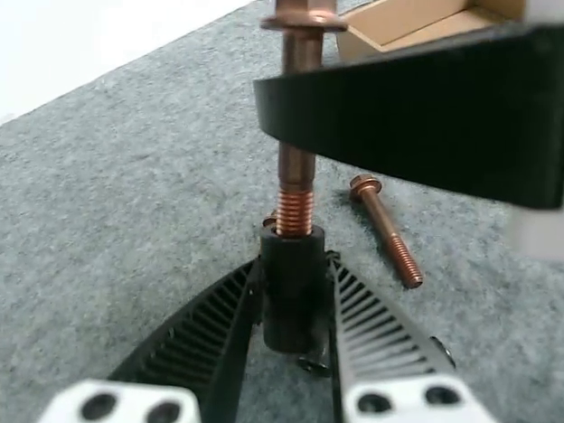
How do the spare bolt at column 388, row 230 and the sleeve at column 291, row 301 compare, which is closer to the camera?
sleeve
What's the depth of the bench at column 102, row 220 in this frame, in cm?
27.7
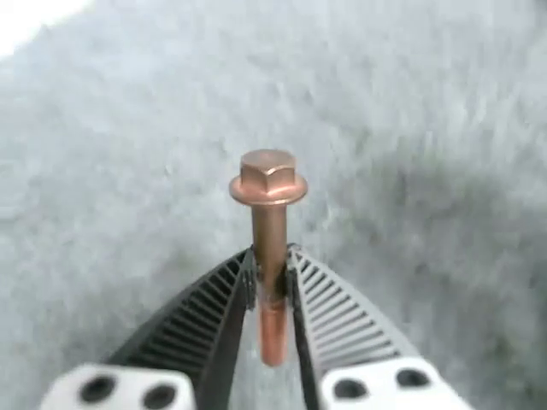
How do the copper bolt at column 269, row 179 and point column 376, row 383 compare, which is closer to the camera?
point column 376, row 383
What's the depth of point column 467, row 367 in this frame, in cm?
15.6
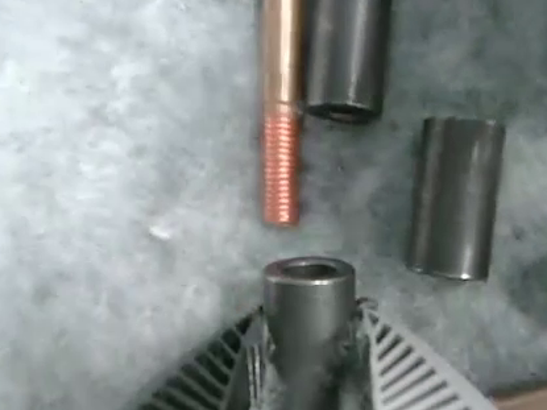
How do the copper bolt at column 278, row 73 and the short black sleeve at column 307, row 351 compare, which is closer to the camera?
short black sleeve
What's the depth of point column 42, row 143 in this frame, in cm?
17.1
